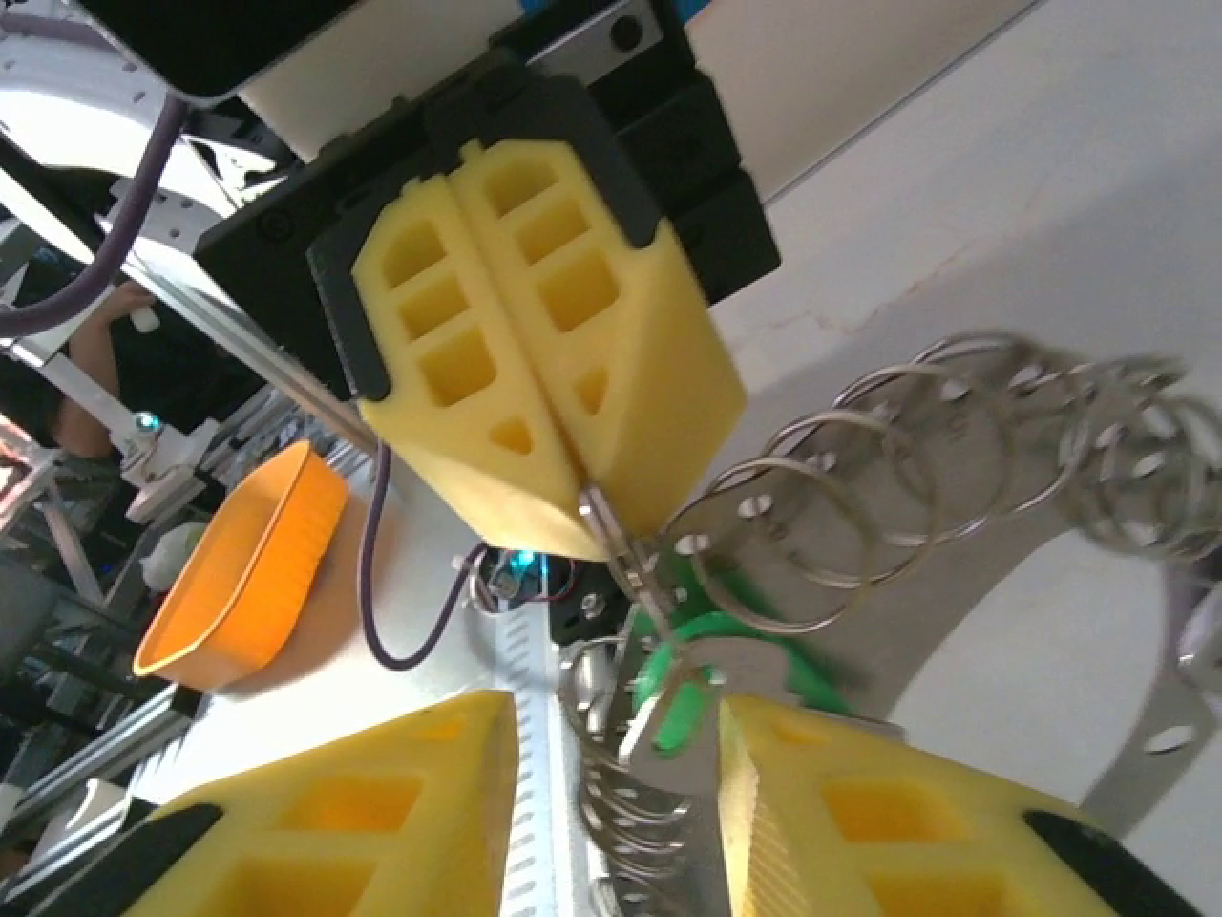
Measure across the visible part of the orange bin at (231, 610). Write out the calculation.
Physical span ≈ 23.1 cm
Edge pixels: (187, 685), (319, 459)
Span in pixels = sqrt((319 - 187)^2 + (685 - 459)^2) = 262 px
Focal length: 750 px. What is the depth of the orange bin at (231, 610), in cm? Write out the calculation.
Distance from the camera = focal length * physical span / span in pixels = 750 * 23.1 / 262 = 66.1 cm
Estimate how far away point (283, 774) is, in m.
0.069
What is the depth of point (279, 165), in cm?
24.2
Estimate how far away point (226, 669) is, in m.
0.643
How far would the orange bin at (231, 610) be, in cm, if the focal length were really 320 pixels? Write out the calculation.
Distance from the camera = focal length * physical span / span in pixels = 320 * 23.1 / 262 = 28.2 cm
